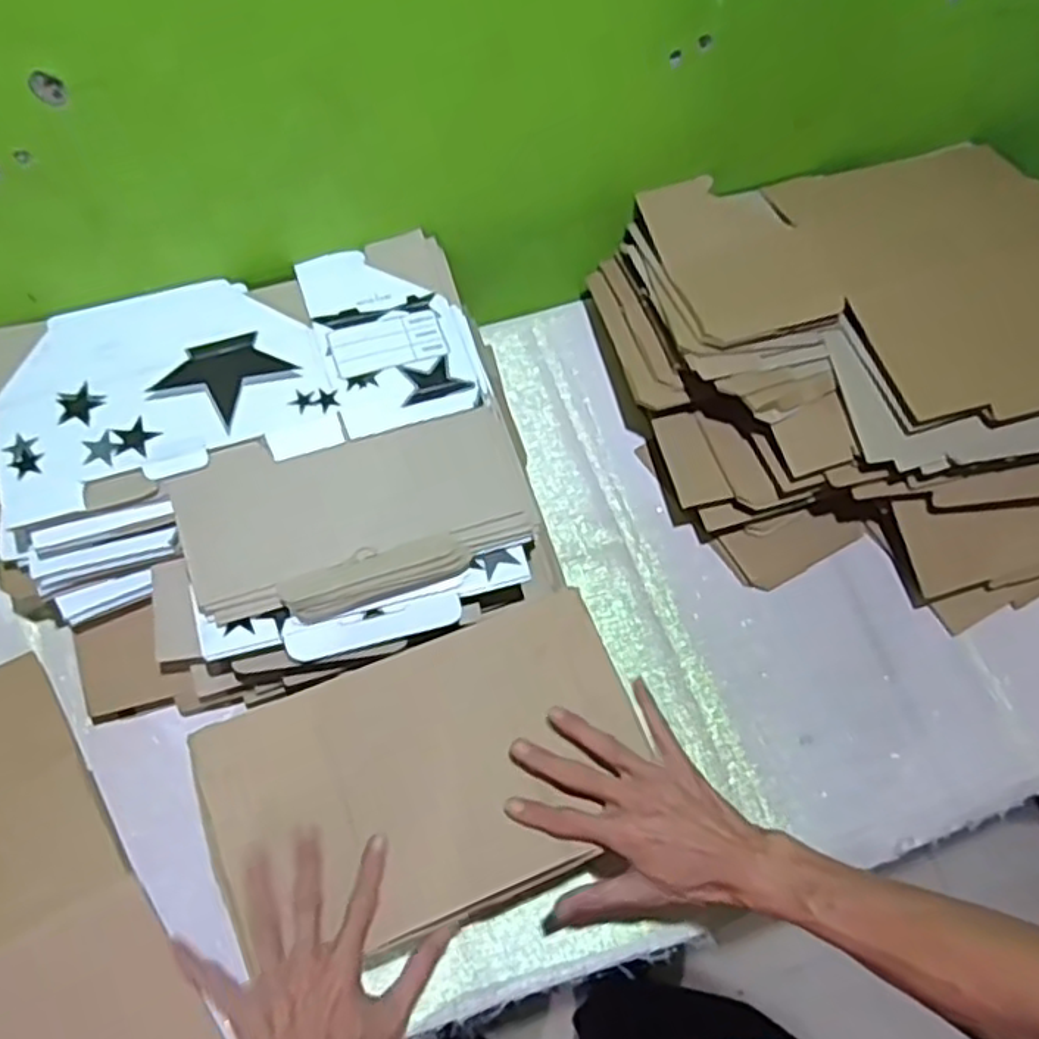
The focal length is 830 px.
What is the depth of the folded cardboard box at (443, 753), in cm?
62.2
